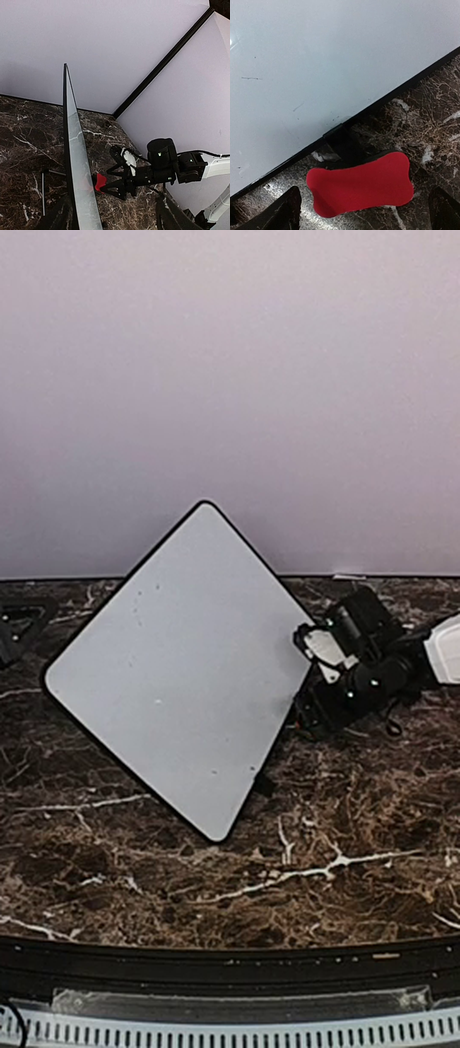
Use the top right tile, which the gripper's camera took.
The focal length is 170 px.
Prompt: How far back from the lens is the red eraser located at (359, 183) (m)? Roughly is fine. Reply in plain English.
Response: Seen from the camera, the red eraser located at (359, 183) lies at a depth of 0.10 m.

